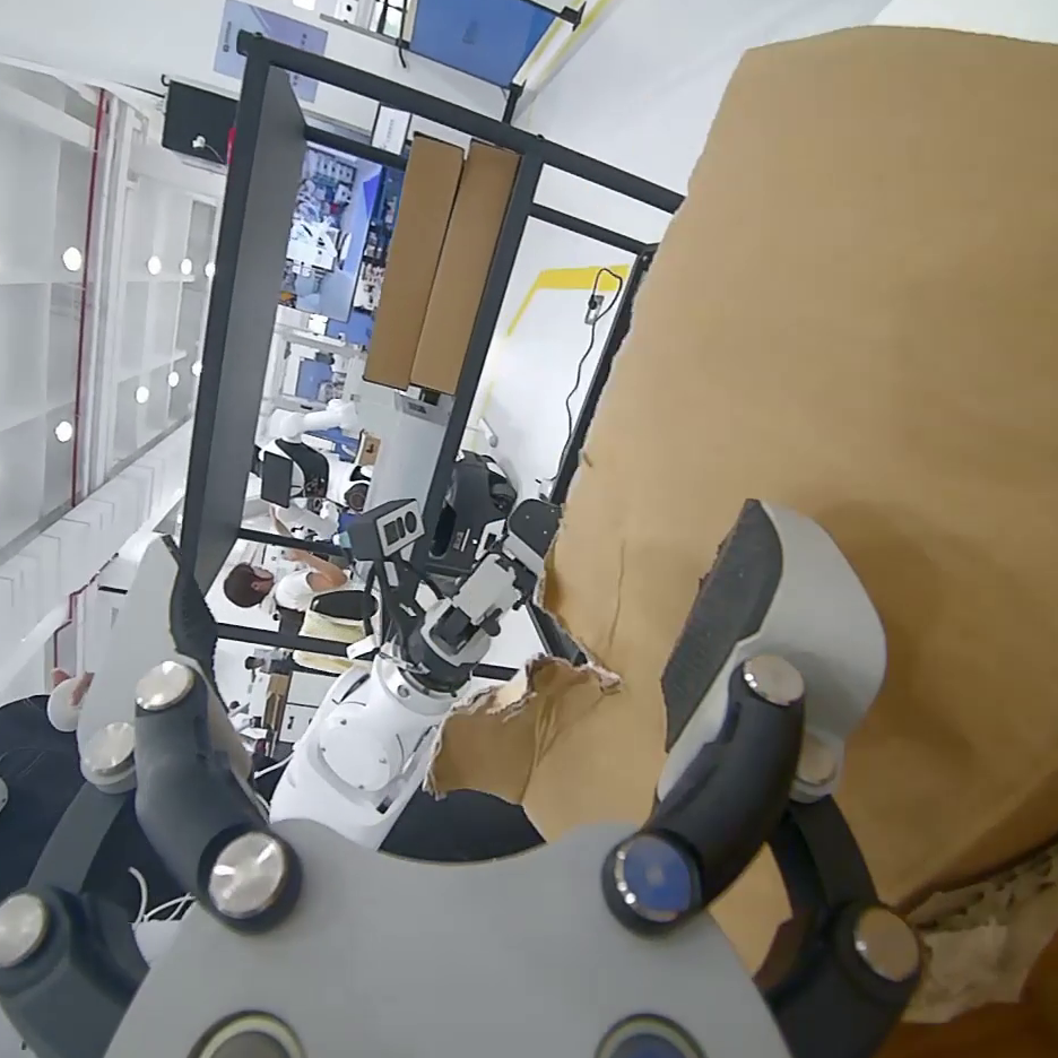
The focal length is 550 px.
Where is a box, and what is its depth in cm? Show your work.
Location: (431, 175)
Endpoints: (388, 386), (439, 141)
Size in pixels = sqrt((439 - 388)^2 + (386 - 141)^2) = 250 px
Real size ≈ 31.8 cm
Depth = focal length * real size / size in pixels = 550 * 31.8 / 250 = 70.0 cm
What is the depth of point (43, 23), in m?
2.56
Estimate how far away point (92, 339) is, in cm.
455.8
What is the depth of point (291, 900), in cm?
5.6
